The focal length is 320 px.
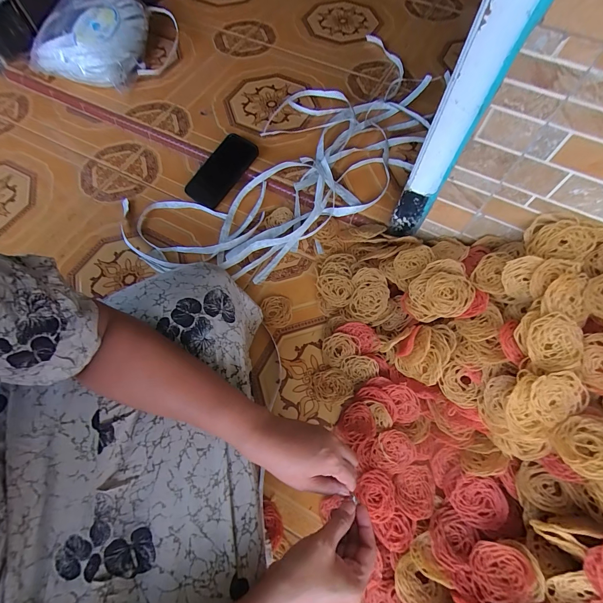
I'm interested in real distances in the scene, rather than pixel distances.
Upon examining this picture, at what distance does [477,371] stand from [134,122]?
848mm

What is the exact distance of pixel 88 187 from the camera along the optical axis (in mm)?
675

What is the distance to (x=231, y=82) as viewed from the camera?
2.661 ft

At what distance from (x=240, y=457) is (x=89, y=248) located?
0.50 meters

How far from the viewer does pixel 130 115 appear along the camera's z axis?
725mm

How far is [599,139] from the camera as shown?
326 millimetres

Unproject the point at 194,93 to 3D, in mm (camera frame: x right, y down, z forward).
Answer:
(-272, -528, 805)

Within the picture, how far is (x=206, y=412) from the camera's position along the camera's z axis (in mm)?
351

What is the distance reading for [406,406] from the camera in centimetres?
46.2

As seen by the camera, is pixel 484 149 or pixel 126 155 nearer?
pixel 484 149

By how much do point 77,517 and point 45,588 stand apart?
54 millimetres

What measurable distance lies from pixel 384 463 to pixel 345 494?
0.337 ft

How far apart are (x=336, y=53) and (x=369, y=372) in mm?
865

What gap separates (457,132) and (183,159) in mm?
565

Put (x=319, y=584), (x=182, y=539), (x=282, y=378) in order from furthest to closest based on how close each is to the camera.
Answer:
(x=282, y=378) > (x=182, y=539) > (x=319, y=584)

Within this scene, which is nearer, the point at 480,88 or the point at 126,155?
the point at 480,88

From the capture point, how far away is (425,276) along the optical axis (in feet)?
1.54

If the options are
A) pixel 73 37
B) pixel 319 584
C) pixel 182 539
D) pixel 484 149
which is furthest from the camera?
pixel 73 37

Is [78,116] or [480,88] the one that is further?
[78,116]

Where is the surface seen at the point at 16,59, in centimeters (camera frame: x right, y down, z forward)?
(-67.4, -57.2, 75.1)

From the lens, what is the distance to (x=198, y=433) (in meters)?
0.38

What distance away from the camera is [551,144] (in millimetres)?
351

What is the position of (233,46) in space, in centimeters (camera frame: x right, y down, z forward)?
(-18.6, -69.8, 86.8)
